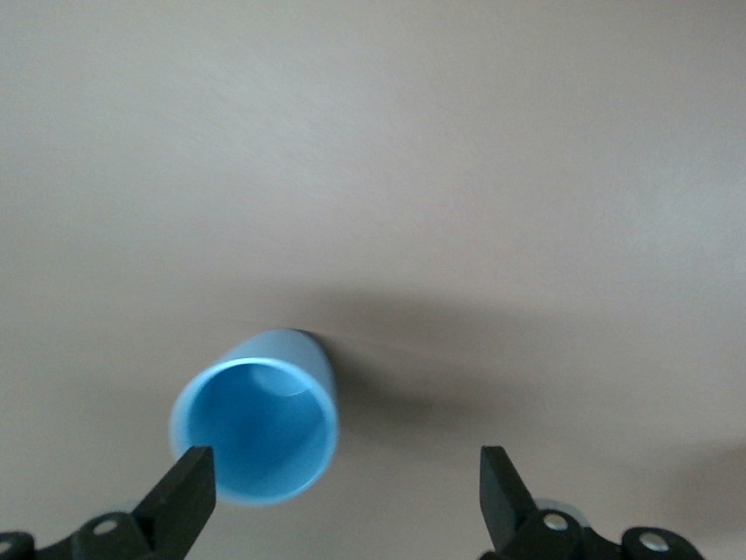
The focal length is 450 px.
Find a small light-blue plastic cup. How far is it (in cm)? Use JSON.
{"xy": [262, 407], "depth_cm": 30.0}
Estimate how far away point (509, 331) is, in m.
0.331
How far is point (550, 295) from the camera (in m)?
0.328
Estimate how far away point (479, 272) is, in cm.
32.2
